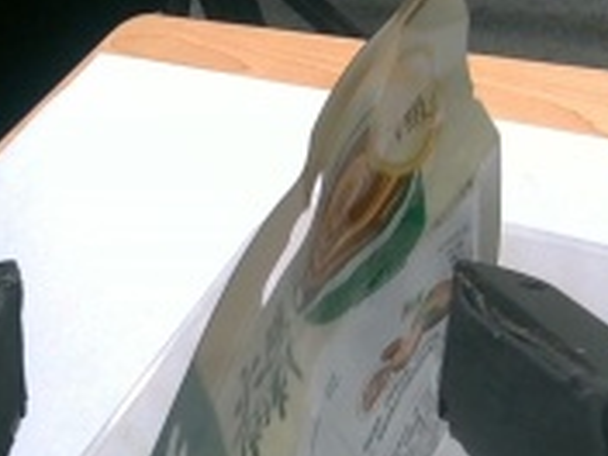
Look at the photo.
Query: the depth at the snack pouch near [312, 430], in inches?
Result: 5.6 in.
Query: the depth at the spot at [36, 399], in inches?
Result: 12.6 in.
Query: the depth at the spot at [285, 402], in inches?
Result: 5.2 in.
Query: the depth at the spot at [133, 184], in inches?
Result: 16.0 in.
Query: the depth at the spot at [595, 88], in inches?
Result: 14.6 in.
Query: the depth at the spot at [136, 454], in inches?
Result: 7.7 in.
